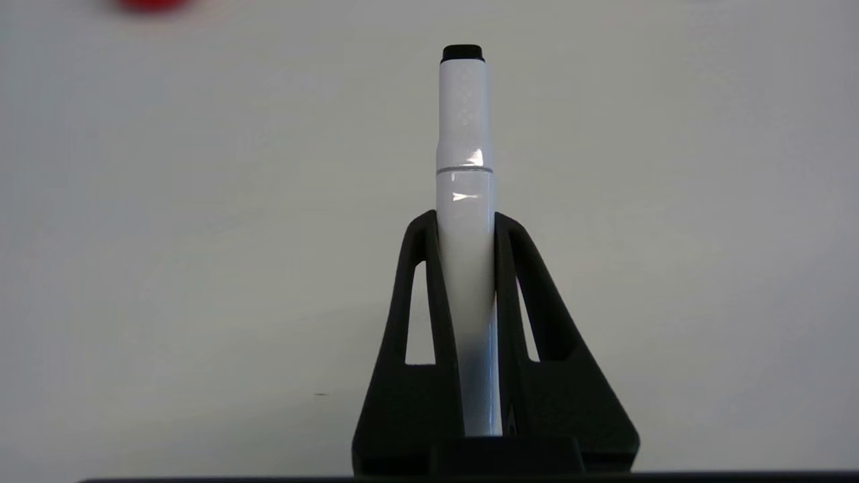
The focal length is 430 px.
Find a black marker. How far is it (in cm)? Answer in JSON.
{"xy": [466, 202], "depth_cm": 11.3}
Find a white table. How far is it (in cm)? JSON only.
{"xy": [168, 268], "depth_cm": 18.4}
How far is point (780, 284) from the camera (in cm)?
20.4
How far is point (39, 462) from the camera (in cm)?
16.0
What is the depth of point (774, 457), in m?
0.181
